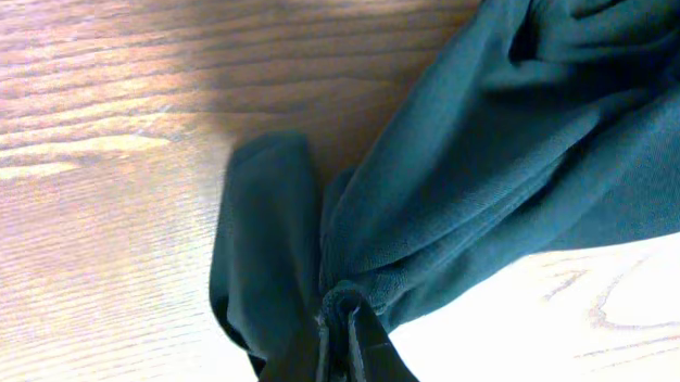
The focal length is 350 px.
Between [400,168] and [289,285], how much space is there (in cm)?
11.1

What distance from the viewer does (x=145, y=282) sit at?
0.242 meters

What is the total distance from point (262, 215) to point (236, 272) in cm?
4.3

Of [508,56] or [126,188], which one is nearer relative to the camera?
[126,188]

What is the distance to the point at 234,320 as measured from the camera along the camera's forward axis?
242mm

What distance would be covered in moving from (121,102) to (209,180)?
7.6 cm

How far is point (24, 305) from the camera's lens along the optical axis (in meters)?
0.233

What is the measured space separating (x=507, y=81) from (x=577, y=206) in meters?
0.105

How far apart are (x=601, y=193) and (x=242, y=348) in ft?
0.932

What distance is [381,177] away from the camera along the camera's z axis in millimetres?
234

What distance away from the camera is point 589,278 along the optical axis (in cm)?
28.9

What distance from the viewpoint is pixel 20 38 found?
0.220m

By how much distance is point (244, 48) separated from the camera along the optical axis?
0.238 m

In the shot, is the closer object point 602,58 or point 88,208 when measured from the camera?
point 88,208

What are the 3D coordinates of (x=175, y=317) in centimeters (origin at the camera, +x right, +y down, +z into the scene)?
(-11.6, 8.9, 24.6)

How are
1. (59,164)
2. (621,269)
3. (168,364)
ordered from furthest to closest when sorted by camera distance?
(621,269), (168,364), (59,164)

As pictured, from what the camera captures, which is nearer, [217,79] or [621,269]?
[217,79]

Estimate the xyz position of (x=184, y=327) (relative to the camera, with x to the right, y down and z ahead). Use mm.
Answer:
(-110, 96, 248)

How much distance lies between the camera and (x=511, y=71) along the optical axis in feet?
0.836

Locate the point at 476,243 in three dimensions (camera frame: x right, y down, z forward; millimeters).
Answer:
(99, 38, 257)

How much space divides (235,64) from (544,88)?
0.223 meters

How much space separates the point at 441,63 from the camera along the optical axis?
0.235 meters

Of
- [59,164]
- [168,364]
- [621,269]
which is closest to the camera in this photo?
[59,164]
